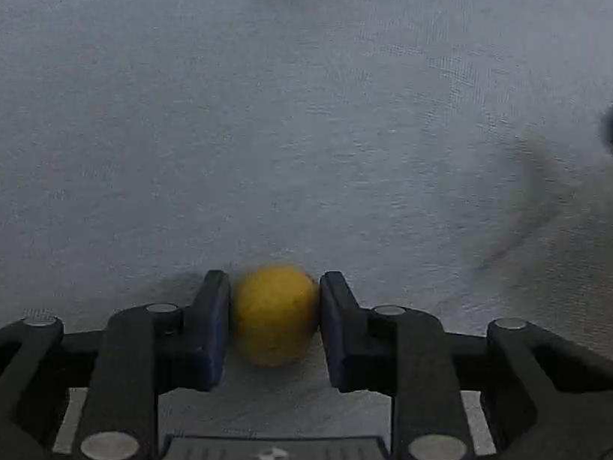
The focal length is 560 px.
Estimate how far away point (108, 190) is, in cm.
18.1
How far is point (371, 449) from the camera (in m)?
0.060
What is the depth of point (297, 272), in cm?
14.3
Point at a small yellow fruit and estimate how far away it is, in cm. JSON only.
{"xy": [275, 313], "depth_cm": 13.2}
